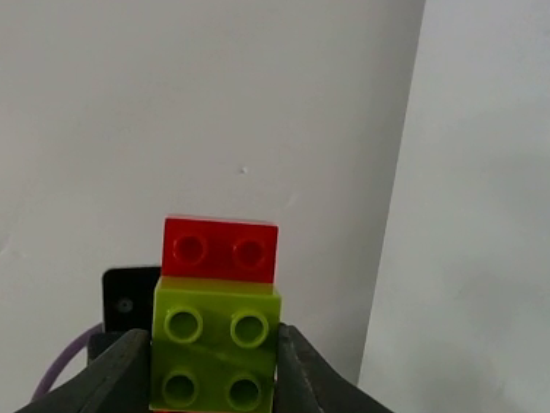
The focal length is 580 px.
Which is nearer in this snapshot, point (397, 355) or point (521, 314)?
point (521, 314)

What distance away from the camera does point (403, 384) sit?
54.0 centimetres

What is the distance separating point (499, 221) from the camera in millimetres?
420

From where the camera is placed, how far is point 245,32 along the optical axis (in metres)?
0.689

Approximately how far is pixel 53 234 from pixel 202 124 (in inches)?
8.65

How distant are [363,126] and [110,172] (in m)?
0.310

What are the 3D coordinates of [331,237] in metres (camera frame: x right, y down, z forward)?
(0.070, 0.039, 0.728)

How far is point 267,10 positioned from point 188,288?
1.984ft

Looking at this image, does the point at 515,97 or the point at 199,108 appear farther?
the point at 199,108

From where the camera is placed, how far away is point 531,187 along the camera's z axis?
0.389 m

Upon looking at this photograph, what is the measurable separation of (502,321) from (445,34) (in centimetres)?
30.2

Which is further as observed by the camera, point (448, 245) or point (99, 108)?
point (99, 108)

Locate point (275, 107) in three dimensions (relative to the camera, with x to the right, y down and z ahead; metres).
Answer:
(-0.001, -0.116, 0.702)

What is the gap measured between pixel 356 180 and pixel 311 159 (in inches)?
2.45

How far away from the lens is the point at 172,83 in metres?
0.680

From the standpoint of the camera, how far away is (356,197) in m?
0.727

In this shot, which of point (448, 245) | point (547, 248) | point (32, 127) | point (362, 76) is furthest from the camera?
point (362, 76)

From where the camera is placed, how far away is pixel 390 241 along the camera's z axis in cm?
63.9

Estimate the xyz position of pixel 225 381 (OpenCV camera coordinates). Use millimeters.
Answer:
(-12, 41, 133)

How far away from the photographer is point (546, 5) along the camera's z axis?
0.411 m

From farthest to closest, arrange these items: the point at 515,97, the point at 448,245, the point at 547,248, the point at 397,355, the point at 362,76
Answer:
the point at 362,76 > the point at 397,355 > the point at 448,245 > the point at 515,97 > the point at 547,248

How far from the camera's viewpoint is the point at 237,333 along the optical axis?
134 millimetres

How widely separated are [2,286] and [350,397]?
66.9 centimetres
